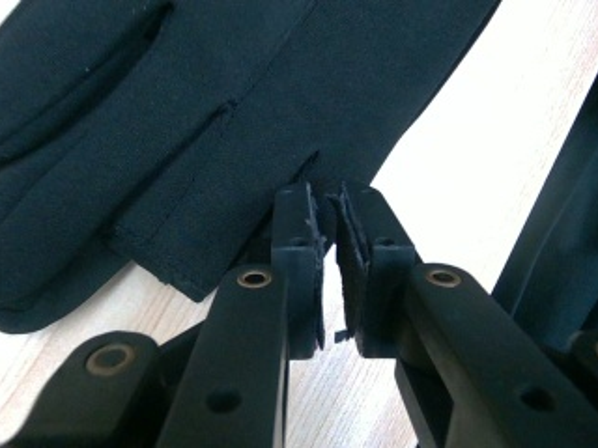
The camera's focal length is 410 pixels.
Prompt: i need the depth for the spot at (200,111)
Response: 0.106 metres

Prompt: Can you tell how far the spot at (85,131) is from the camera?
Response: 0.098 metres

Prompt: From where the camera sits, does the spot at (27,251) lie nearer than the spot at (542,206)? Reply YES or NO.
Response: YES

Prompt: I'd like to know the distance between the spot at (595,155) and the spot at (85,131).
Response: 0.224 metres

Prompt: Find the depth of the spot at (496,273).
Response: 0.163 metres

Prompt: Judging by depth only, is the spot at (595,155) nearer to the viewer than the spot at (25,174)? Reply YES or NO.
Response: NO

